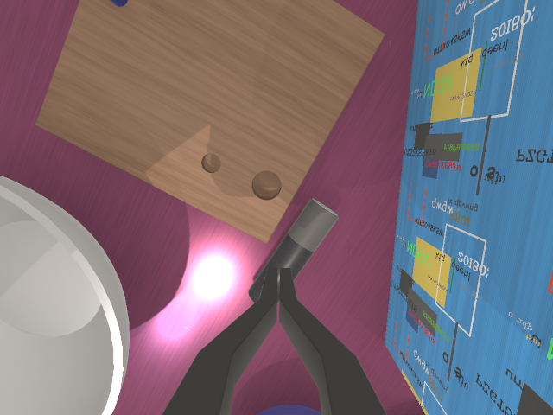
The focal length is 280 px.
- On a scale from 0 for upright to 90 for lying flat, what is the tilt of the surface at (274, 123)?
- 90 degrees
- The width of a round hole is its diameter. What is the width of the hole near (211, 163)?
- 1 centimeter
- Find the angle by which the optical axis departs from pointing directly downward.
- 12 degrees
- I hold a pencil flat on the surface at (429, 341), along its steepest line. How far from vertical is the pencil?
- 0 degrees
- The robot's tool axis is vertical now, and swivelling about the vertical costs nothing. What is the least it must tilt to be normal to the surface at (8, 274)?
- 0 degrees
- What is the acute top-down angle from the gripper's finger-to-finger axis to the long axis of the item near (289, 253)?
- 58 degrees
